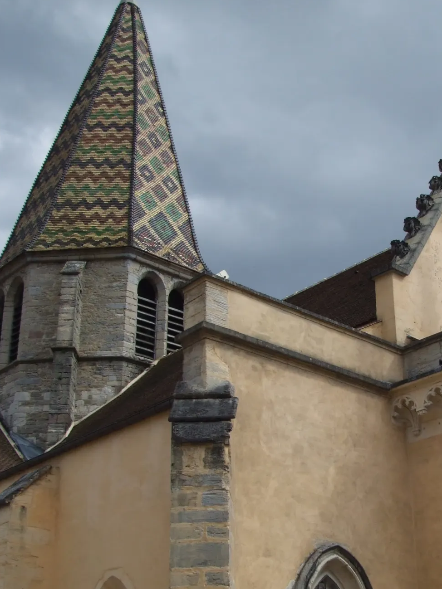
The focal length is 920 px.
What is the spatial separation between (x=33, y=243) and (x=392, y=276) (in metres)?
11.4

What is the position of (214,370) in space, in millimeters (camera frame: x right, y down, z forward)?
(-74, 884, 10657)

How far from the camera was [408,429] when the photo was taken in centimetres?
1265

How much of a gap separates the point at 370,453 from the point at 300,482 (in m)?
1.51

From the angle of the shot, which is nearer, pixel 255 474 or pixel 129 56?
pixel 255 474

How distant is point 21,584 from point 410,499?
5353 mm

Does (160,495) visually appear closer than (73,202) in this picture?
Yes

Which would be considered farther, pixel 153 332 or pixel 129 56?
pixel 129 56

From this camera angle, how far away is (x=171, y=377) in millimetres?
13329

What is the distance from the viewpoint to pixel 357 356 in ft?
40.8

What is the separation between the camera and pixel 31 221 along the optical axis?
24.3 meters

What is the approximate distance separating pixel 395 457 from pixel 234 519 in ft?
10.8

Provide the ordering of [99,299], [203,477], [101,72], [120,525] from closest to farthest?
1. [203,477]
2. [120,525]
3. [99,299]
4. [101,72]

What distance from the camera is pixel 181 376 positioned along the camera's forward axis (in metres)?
13.0

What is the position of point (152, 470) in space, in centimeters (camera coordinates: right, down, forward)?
(-84, 217, 1122)

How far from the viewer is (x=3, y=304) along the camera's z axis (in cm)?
2331

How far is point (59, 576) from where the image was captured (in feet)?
40.8

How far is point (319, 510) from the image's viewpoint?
36.1 feet

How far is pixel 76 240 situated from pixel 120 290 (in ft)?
6.46

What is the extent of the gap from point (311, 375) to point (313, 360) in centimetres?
21

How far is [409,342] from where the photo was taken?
1341 centimetres

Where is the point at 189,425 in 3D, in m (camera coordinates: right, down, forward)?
(-0.34, 1.44, 9.98)

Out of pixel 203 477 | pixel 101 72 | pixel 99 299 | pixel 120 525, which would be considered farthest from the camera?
pixel 101 72
